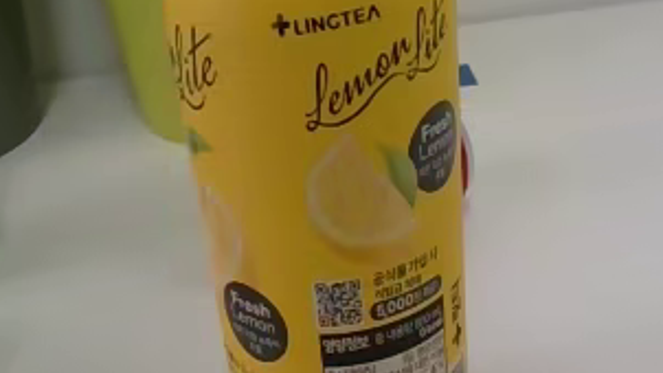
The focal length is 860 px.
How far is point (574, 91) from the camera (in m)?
0.504
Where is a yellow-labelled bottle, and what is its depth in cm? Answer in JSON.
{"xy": [310, 20], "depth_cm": 16.0}
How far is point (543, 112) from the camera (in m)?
0.482
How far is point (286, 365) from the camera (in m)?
0.201
